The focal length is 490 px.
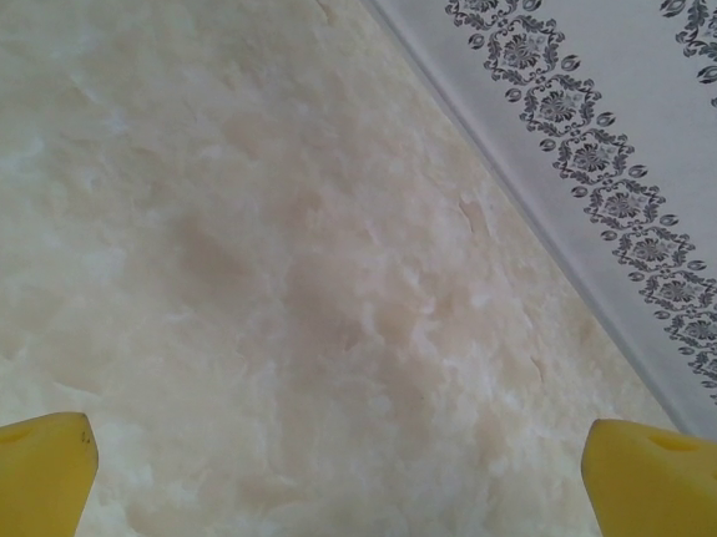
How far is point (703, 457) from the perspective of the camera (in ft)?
0.24

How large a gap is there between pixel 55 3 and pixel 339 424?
306 millimetres

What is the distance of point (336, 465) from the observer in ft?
1.04

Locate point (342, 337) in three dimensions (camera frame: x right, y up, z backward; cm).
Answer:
(-1.1, -4.7, -34.1)

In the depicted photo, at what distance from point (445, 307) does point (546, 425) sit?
0.16m

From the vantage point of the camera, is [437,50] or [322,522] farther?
[437,50]

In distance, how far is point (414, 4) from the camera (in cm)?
44.1

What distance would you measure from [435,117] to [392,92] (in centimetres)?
5.3

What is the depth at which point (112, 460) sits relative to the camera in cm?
24.1

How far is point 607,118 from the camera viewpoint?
43.2 centimetres

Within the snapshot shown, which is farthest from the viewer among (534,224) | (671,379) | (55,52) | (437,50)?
(671,379)

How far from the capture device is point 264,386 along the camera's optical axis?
0.981ft

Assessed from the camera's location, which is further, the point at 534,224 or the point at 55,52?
the point at 534,224

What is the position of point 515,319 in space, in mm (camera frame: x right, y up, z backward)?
(145, -47, -460)

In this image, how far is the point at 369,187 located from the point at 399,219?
0.119 ft

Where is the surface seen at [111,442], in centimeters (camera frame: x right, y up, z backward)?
(-12.5, -8.9, -24.3)

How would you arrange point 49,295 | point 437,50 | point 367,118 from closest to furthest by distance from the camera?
point 49,295 < point 367,118 < point 437,50

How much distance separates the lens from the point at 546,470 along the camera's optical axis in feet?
1.46

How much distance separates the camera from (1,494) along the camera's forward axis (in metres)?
0.07

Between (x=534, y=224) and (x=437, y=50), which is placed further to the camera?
(x=534, y=224)

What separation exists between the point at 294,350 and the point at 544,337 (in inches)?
10.85

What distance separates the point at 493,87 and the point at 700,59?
0.16 meters

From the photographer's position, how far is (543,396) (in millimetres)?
461
